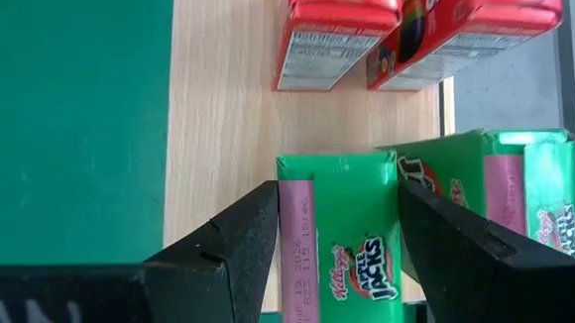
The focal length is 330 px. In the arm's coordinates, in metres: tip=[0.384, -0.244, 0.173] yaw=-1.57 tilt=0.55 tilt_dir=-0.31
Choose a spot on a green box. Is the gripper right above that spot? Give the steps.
Green box: pixel (341, 244)
Going straight down, the gripper lands at: (345, 199)
Gap right in the image ≈ -0.004 m
Gap up in the image ≈ -0.013 m
Image right, in the arm's axes = (cos(yaw), sin(yaw)) = (cos(-1.57), sin(-1.57)) = (0.001, -1.000)
Image up, in the arm's axes = (-sin(yaw), cos(yaw)) = (1.000, 0.001)
Move = gap right × image right + gap up × image up = -0.004 × (0.001, -1.000) + (-0.013) × (1.000, 0.001) = (-0.013, 0.004) m
Goal = tip + move = (0.384, -0.244) + (-0.013, 0.004) = (0.371, -0.240) m
Distance to move = √((-0.013)² + 0.004²) = 0.014 m
Lined up (within 0.02 m)? 0.014 < 0.02, so yes
